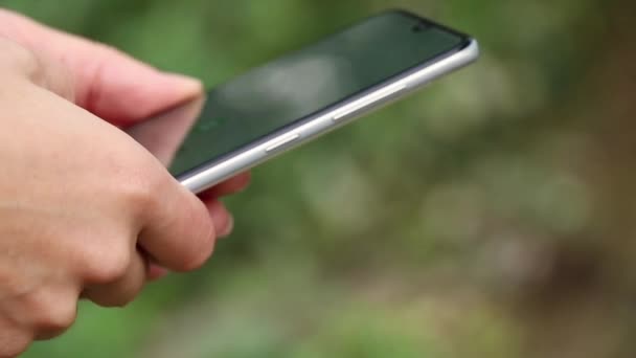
**What distance is there between the volume button @ column 368, row 101 and the smartphone @ column 314, row 92, in centimetres?**
2.5 cm

**Find the real distance, not the image one, between point column 176, row 138 and point column 199, row 181. In centimetres, please.**
3.9 cm

**What's nearer the camera in this picture, point column 199, row 181 or point column 295, row 70?**
point column 199, row 181

**Find the distance between the smartphone and the camera. In centimetres, please.**
34.6 cm

**Depth of the volume button @ column 368, row 101 from the viewer, in centimetres?**
32.6 cm

**camera to point column 176, row 138 distance pls
In centimetres, please.**
35.6 cm

